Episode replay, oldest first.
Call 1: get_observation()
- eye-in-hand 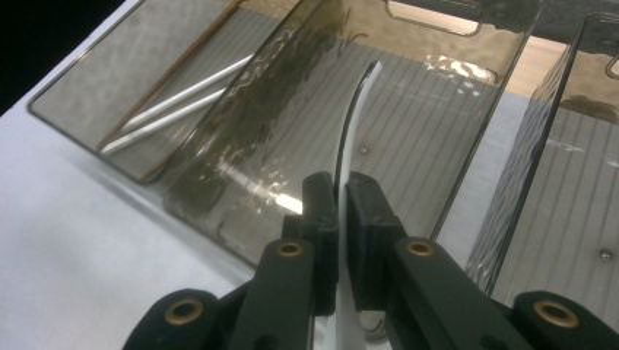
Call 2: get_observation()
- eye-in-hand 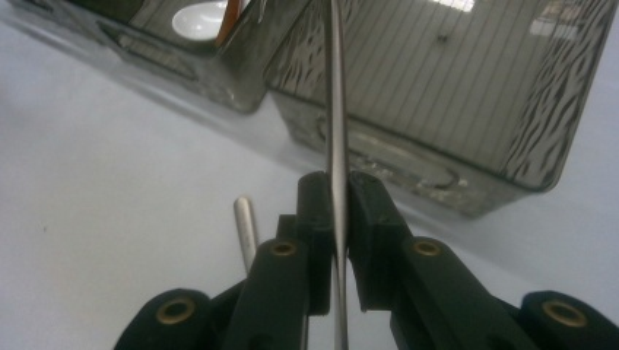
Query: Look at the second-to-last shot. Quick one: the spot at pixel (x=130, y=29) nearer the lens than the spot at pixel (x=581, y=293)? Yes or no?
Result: No
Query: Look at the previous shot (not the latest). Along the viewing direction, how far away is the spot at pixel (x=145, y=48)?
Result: About 322 mm
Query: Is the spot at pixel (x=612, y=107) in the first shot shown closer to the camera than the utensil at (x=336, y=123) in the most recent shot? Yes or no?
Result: No
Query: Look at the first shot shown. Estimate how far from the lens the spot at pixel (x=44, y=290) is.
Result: About 267 mm
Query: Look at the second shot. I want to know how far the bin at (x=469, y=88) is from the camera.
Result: About 240 mm
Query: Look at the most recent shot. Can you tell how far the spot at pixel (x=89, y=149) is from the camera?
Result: About 269 mm
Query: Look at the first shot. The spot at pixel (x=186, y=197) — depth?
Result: About 218 mm
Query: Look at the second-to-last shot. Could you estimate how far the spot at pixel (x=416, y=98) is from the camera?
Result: About 293 mm
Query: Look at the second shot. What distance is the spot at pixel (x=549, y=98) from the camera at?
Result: About 189 mm
